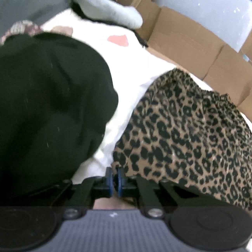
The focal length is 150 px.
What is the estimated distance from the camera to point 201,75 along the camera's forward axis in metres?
0.523

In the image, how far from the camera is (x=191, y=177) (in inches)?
7.88

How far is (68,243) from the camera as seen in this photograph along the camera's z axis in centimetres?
3.4

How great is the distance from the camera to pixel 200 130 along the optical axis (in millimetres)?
281

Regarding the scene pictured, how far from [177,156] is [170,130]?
0.150 ft

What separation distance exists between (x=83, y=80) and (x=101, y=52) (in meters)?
0.155

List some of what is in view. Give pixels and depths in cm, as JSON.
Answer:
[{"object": "black garment", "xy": [28, 116], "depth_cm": 11.8}]

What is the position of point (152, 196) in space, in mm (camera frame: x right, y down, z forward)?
(15, 39, 72)

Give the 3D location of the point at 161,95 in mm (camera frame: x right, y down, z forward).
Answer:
(74, -64, 291)

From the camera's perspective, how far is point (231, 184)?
211mm

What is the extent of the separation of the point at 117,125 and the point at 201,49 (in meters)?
0.507

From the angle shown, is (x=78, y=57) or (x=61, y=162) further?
(x=78, y=57)

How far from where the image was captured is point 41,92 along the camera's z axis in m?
0.136

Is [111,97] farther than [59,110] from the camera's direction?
Yes

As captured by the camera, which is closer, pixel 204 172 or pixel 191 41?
pixel 204 172

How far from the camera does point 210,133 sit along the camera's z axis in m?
0.280

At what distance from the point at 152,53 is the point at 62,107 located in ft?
1.540

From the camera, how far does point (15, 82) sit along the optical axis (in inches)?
4.40
